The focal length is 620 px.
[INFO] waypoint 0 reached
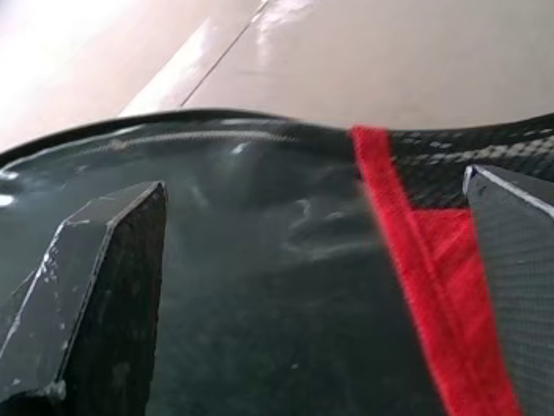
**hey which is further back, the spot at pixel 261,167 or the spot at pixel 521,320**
spot at pixel 261,167

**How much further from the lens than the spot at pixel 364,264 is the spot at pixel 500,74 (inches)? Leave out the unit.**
3.9

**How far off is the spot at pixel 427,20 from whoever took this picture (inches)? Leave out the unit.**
13.1

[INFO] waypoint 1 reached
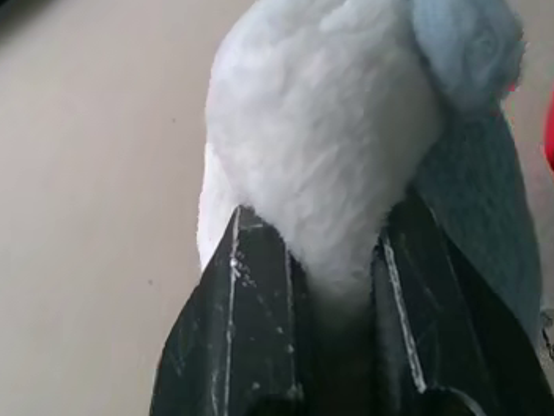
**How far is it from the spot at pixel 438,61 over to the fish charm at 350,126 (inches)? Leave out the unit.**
0.6

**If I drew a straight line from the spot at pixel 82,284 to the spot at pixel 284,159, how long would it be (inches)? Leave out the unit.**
4.4

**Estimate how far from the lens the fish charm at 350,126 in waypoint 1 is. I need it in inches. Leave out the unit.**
2.9

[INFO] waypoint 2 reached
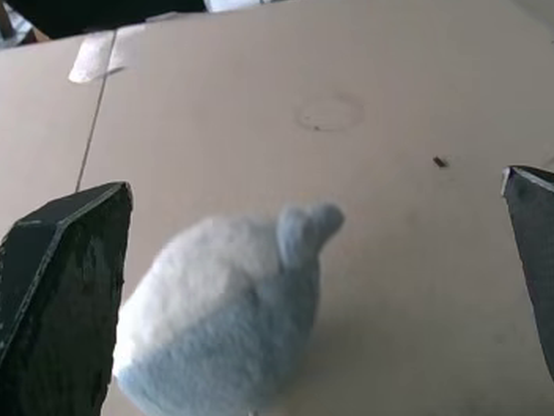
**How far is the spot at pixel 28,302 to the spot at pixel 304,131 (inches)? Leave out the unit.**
13.8

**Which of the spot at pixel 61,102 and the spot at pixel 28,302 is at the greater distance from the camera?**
spot at pixel 61,102

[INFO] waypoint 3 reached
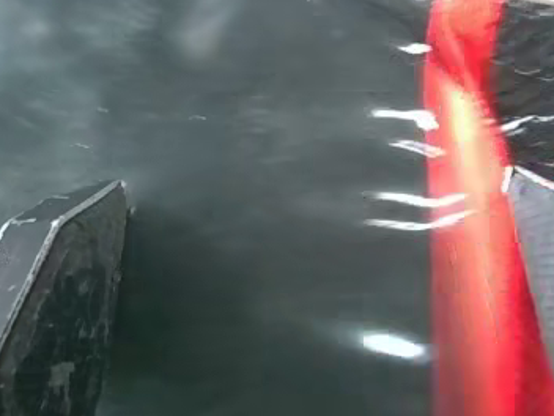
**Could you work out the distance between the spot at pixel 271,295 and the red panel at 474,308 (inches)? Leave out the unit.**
1.3

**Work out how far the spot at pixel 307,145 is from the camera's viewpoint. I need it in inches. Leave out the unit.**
4.4

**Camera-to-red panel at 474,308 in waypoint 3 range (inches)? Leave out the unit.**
3.9

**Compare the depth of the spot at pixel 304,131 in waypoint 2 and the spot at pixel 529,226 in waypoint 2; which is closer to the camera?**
spot at pixel 529,226 in waypoint 2

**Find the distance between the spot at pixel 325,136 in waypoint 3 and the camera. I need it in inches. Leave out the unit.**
4.5

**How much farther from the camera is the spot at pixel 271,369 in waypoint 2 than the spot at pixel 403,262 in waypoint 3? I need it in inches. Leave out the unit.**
4.5

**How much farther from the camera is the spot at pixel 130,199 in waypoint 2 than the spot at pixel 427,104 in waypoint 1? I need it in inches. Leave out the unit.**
1.2

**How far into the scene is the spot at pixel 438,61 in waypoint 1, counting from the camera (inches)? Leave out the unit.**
3.1

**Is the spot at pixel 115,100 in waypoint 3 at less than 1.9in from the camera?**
no

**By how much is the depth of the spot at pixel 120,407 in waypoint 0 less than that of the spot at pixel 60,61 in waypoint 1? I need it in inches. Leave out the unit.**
5.7

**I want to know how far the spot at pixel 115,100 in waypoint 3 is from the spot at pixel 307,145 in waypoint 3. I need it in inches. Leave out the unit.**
1.5

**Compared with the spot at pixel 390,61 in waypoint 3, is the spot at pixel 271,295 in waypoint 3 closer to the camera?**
yes

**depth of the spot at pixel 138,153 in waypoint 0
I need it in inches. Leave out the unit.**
9.0

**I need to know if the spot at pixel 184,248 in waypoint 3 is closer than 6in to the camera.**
yes

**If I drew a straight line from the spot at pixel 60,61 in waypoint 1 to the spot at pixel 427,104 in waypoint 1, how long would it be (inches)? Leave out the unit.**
6.8

